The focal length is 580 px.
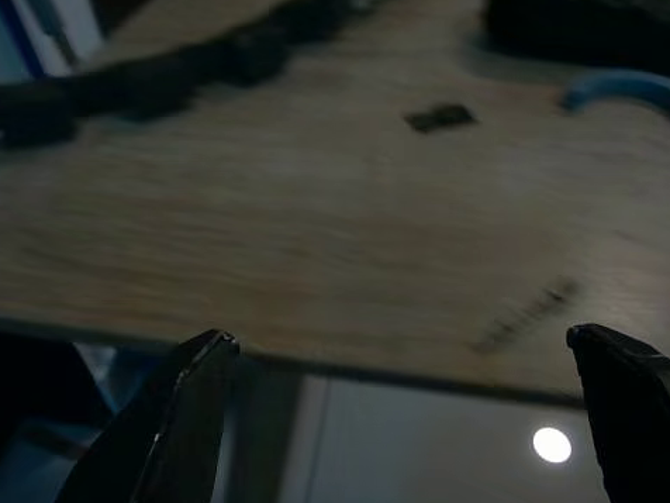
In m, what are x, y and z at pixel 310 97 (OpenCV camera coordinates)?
(-0.013, -0.083, 0.318)

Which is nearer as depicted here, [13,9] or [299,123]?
[299,123]

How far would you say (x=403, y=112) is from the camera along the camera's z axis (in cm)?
30.3

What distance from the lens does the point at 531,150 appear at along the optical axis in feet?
0.890

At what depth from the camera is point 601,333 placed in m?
0.102

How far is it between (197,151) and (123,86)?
6.1 centimetres

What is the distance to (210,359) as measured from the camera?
0.318 feet

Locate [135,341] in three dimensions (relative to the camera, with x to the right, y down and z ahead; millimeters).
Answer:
(-70, 32, 205)

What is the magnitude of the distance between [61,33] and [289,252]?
725mm

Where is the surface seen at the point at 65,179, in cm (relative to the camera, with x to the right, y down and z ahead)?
(-12.3, -3.3, 27.2)

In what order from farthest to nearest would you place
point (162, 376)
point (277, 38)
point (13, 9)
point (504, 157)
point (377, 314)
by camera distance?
point (13, 9)
point (277, 38)
point (504, 157)
point (377, 314)
point (162, 376)

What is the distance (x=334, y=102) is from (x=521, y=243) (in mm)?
138

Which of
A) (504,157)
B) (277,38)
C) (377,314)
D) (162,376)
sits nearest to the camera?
(162,376)

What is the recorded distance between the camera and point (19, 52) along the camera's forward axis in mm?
777

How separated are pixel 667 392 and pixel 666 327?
0.428ft

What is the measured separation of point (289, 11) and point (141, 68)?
10.3cm

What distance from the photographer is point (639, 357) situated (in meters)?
0.087

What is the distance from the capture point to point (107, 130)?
0.301 meters

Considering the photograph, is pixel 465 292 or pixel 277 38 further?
pixel 277 38

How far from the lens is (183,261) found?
22.8 centimetres

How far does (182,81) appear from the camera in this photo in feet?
1.049

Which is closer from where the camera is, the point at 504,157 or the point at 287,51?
the point at 504,157

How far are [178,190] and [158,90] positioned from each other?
0.267 ft
